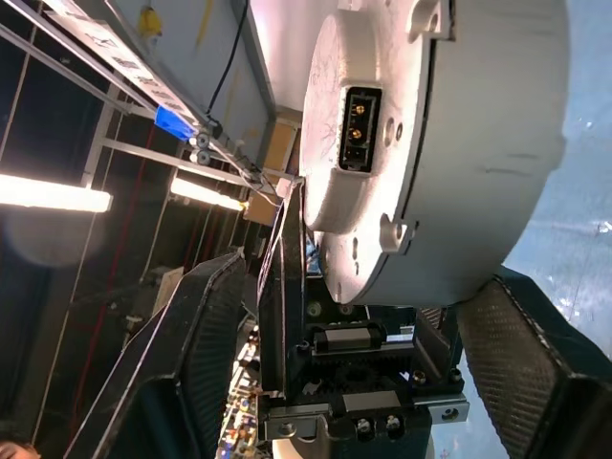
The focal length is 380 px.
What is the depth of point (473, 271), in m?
0.076
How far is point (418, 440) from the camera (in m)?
0.110
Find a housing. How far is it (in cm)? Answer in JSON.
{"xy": [497, 143], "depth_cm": 6.2}
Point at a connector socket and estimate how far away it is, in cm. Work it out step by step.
Position in the image: (362, 125)
Endpoints: (354, 171), (364, 88)
Apparent size = sqrt((364 - 354)**2 + (171 - 88)**2) = 84 px
True size ~ 1.6 cm
Depth = focal length * true size / apparent size = 380 * 1.6 / 84 = 7.2 cm
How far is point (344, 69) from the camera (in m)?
0.073
